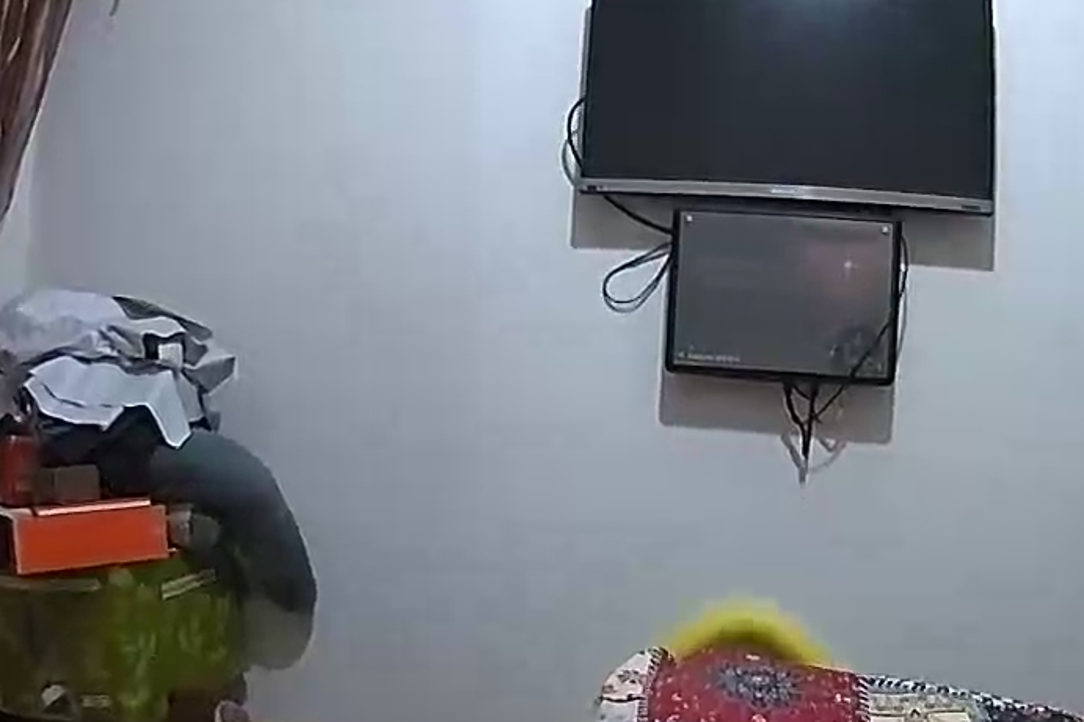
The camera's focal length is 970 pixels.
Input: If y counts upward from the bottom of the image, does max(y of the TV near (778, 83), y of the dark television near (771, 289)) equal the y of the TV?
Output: yes
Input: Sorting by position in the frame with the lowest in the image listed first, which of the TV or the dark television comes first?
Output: the dark television
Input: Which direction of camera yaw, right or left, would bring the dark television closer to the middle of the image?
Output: right
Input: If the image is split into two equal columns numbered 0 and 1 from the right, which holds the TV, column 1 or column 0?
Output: column 0
